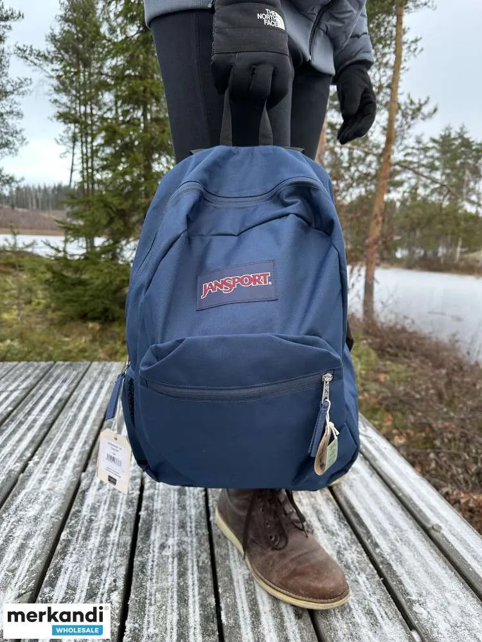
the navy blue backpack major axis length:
41.1 cm
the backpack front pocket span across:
23.4 cm
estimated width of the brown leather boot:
10.5 cm
